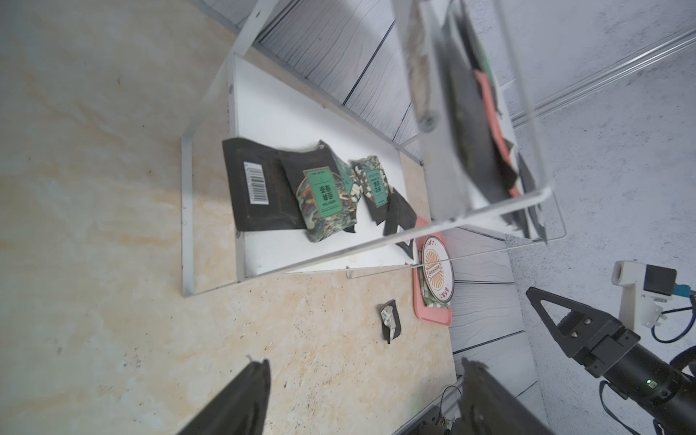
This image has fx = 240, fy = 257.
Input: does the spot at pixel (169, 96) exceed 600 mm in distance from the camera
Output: Nope
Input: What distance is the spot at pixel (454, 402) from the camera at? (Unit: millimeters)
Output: Approx. 675 mm
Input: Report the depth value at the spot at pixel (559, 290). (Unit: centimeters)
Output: Approx. 67.1 cm
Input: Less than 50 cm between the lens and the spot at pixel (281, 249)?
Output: Yep
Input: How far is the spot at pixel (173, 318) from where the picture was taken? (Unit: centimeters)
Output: Approx. 27.9 cm
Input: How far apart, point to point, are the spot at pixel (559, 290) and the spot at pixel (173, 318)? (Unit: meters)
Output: Approx. 0.865 m
